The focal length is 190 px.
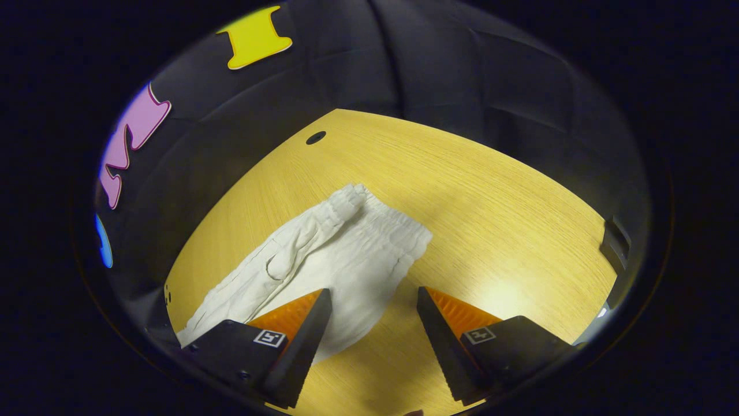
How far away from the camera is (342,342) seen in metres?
0.128

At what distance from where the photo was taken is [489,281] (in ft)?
0.409

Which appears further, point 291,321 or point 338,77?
point 338,77

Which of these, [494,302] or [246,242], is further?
[246,242]

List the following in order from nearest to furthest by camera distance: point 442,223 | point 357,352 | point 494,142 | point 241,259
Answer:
1. point 357,352
2. point 442,223
3. point 241,259
4. point 494,142

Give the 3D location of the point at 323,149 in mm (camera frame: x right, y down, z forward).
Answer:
(-99, -150, 357)

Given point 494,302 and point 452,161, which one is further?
point 452,161

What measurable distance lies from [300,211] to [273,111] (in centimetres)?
39.0

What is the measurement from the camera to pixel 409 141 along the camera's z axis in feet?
0.901

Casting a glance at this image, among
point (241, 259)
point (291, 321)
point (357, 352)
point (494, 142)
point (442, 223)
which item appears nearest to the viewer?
point (291, 321)

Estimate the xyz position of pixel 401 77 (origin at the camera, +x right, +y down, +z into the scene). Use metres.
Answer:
(0.096, -0.476, 0.424)

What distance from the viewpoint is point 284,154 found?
0.421 metres

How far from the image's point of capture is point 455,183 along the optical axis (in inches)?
7.72

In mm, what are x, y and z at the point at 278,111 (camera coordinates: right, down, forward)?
(-264, -329, 409)

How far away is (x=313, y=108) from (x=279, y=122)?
0.119m

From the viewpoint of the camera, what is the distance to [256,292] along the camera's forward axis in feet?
0.550

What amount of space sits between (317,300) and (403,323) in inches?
2.97

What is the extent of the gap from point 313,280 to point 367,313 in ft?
0.218

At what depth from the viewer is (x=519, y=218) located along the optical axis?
14.3 cm

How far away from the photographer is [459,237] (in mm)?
160

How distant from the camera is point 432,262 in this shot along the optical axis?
156mm

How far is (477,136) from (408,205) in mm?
460

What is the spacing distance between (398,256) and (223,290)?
0.274m
